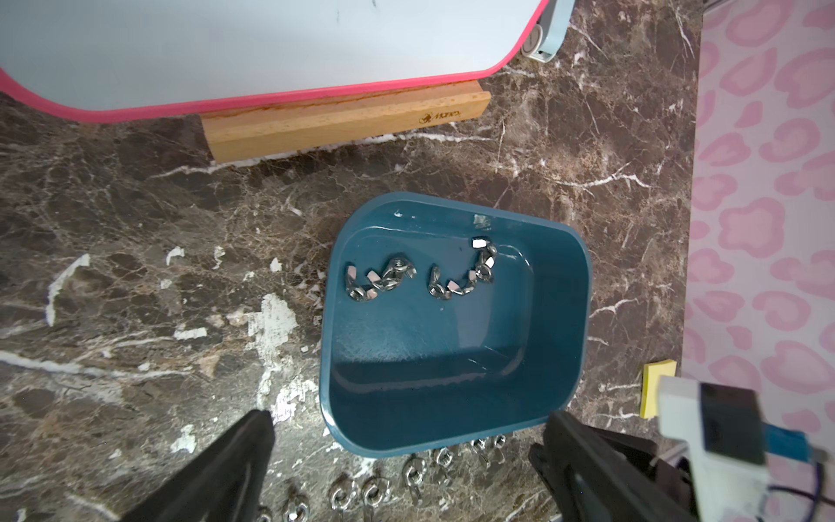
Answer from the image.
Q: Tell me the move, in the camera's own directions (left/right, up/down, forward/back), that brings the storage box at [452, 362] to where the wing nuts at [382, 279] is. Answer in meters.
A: 0.065 left, 0.078 up, 0.041 back
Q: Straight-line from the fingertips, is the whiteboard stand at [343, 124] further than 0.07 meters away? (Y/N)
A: Y
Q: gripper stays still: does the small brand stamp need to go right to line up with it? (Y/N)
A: N
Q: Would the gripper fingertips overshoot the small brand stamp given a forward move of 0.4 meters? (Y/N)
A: Y
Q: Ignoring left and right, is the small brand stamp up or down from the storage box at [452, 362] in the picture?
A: up
